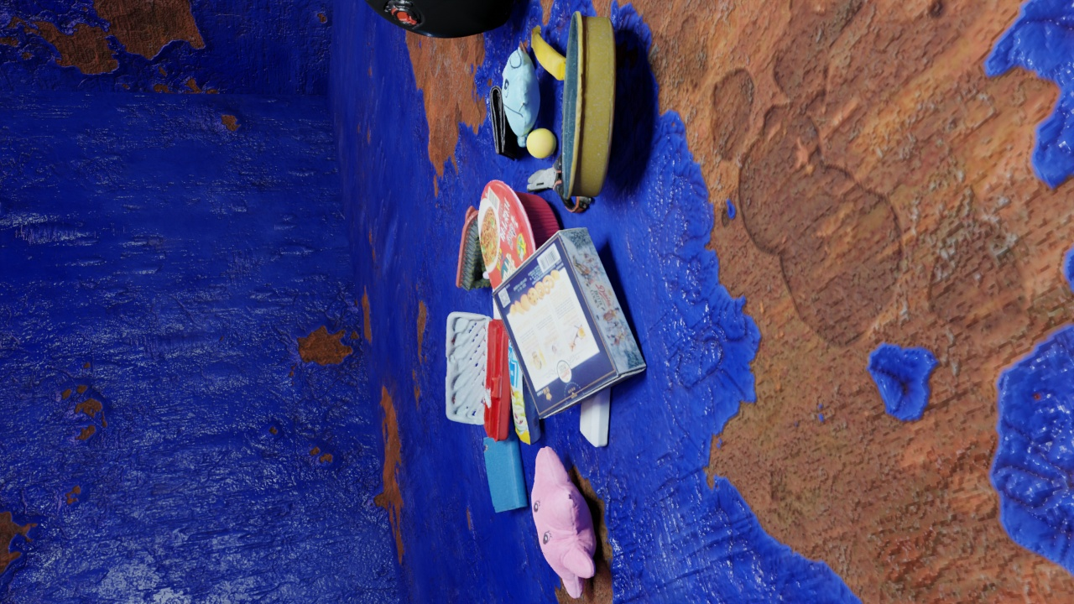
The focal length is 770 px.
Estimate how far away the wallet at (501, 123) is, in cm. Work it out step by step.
Endpoints: (492, 86), (509, 159)
Real size ≈ 11.0 cm
Size in the image = sqrt((509 - 492)^2 + (159 - 86)^2) = 75 px
Depth = focal length * real size / size in the image = 770 * 11.0 / 75 = 112.9 cm
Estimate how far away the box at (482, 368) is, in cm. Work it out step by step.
Endpoints: (487, 317), (487, 436)
Real size ≈ 19.9 cm
Size in the image = 436 - 317 = 119 px
Depth = focal length * real size / size in the image = 770 * 19.9 / 119 = 128.8 cm
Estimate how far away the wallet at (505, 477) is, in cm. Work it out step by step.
Endpoints: (489, 437), (501, 512)
Real size ≈ 13.1 cm
Size in the image = sqrt((501 - 489)^2 + (512 - 437)^2) = 76 px
Depth = focal length * real size / size in the image = 770 * 13.1 / 76 = 132.7 cm
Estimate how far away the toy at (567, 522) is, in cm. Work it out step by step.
Endpoints: (545, 447), (580, 596)
Real size ≈ 20.7 cm
Size in the image = sqrt((580 - 545)^2 + (596 - 447)^2) = 153 px
Depth = focal length * real size / size in the image = 770 * 20.7 / 153 = 104.2 cm
